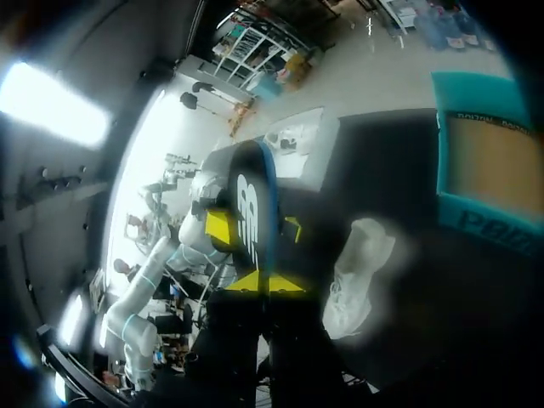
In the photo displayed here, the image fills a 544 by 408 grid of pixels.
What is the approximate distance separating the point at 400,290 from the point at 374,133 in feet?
1.428

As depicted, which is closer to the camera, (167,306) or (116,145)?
(116,145)

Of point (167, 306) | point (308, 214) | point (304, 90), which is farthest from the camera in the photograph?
point (167, 306)

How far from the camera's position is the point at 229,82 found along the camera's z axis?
3.985 m

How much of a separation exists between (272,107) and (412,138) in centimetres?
352.2

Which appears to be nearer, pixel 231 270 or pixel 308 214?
pixel 308 214

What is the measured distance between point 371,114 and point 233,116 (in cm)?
474.4

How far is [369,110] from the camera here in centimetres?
137.7

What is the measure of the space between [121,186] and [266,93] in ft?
13.224

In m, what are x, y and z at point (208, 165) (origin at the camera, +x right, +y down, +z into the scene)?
(-0.811, -0.572, 2.399)

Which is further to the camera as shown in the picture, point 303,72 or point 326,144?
point 303,72

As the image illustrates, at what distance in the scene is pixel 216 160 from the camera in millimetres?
2068

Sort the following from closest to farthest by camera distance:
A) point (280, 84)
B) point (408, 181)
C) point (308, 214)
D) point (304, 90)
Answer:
point (408, 181) < point (308, 214) < point (304, 90) < point (280, 84)

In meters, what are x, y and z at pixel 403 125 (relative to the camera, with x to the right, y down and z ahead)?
(0.387, -0.227, 0.357)

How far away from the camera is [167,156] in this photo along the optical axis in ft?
6.130

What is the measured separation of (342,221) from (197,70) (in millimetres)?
5342

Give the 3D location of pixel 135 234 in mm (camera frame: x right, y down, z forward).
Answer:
(-1513, 328, 1661)

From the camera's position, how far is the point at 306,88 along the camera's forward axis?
246.4 cm

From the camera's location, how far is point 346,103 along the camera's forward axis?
1670 millimetres

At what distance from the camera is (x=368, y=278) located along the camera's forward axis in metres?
0.286

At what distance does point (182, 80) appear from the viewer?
11.642 feet

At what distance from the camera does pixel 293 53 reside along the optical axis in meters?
2.313

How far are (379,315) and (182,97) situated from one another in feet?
16.510
